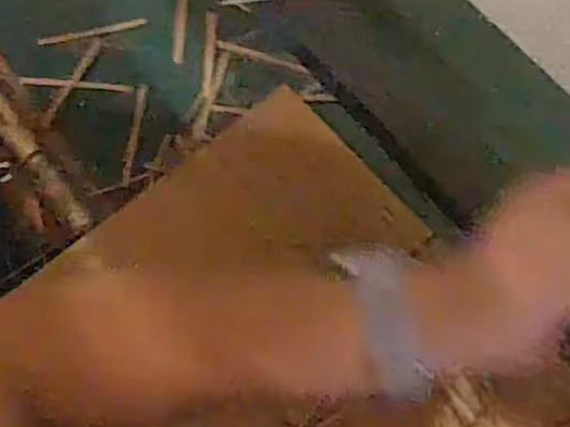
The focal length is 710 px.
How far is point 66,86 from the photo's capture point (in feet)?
2.839

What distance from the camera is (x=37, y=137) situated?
837 mm

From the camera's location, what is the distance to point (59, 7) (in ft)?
2.895

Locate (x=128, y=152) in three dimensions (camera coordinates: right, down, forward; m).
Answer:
(-0.196, -0.075, 0.859)

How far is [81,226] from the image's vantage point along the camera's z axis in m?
0.828

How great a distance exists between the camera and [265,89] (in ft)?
2.977

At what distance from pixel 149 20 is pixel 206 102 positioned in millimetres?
138

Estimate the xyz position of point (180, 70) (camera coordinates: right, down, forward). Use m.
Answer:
(-0.138, -0.186, 0.898)

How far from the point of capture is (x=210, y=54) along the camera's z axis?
0.905 metres

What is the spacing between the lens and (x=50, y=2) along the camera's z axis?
87.9cm

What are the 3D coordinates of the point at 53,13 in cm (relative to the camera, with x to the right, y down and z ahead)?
(-30.7, -26.5, 88.1)

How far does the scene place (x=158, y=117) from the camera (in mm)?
874

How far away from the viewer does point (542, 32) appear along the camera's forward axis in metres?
0.567
